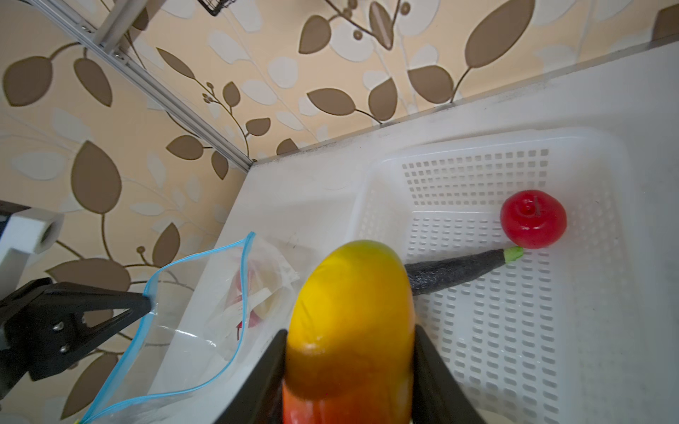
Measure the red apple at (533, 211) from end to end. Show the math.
True span ≈ 6.1 cm
Edge pixels: (533, 190), (533, 249)
Span in pixels = 249 - 190 = 59 px
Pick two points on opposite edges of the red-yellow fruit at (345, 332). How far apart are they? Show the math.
True span ≈ 4.2 cm
Edge pixels: (288, 330), (414, 335)
Span in pixels = √((414 - 288)² + (335 - 330)²) = 126 px
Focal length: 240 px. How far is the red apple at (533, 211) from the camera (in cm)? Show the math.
Distance from the camera = focal length × true span / span in pixels = 240 × 6.1 / 59 = 24.8 cm
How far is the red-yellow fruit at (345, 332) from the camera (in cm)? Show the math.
Distance from the camera = focal length × true span / span in pixels = 240 × 4.2 / 126 = 8.0 cm
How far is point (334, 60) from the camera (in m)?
0.481
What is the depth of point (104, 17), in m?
0.512
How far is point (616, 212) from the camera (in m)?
0.193
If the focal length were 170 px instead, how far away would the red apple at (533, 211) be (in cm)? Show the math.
Distance from the camera = focal length × true span / span in pixels = 170 × 6.1 / 59 = 17.6 cm
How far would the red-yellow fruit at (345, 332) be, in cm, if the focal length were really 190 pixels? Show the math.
Distance from the camera = focal length × true span / span in pixels = 190 × 4.2 / 126 = 6.3 cm
